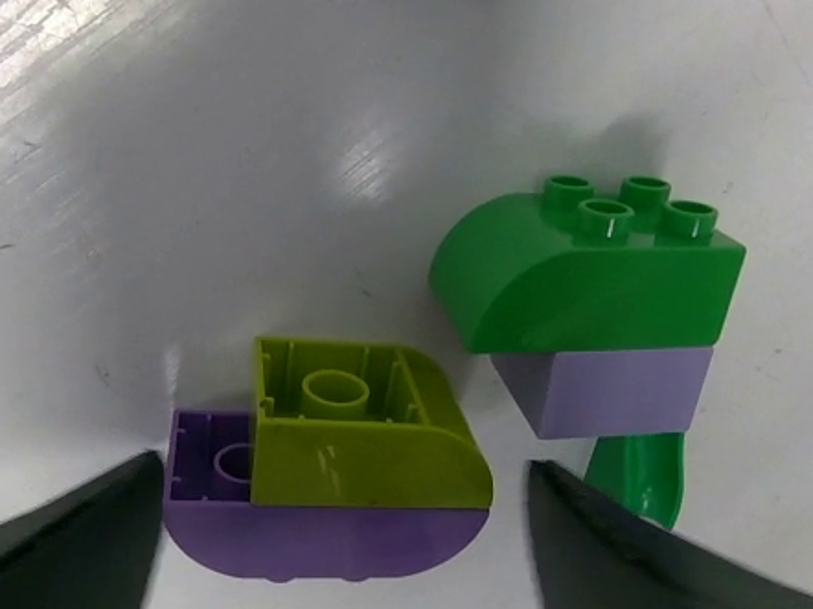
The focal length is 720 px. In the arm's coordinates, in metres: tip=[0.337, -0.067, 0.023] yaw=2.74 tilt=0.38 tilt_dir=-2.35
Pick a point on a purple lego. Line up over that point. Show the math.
Purple lego: pixel (602, 390)
Spot straight below the gripper: (344, 471)
Offset right in the picture ≈ 0.047 m
Offset up in the picture ≈ 0.023 m
Picture right, in the arm's axes = (cos(yaw), sin(yaw)) = (cos(2.74), sin(2.74)) = (-0.920, 0.391)
Picture up, in the arm's axes = (-sin(yaw), cos(yaw)) = (-0.391, -0.920)
Move = offset right × picture right + offset up × picture up = 0.047 × (-0.920, 0.391) + 0.023 × (-0.391, -0.920) = (-0.052, -0.003) m
New position = tip + move = (0.337, -0.067) + (-0.052, -0.003) = (0.285, -0.070) m
Length of the move = √((-0.052)² + (-0.003)²) = 0.052 m
Lined up to begin with (within 0.02 m)? 0.052 ≥ 0.02, so no
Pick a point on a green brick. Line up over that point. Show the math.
Green brick: pixel (561, 269)
Spot straight below the gripper: (344, 471)
Offset right in the picture ≈ 0.035 m
Offset up in the picture ≈ 0.048 m
Picture right, in the arm's axes = (cos(yaw), sin(yaw)) = (cos(2.74), sin(2.74)) = (-0.920, 0.391)
Picture up, in the arm's axes = (-sin(yaw), cos(yaw)) = (-0.391, -0.920)
Move = offset right × picture right + offset up × picture up = 0.035 × (-0.920, 0.391) + 0.048 × (-0.391, -0.920) = (-0.051, -0.030) m
New position = tip + move = (0.337, -0.067) + (-0.051, -0.030) = (0.286, -0.097) m
Length of the move = √((-0.051)² + (-0.030)²) = 0.059 m
Lined up to begin with (within 0.02 m)? 0.059 ≥ 0.02, so no
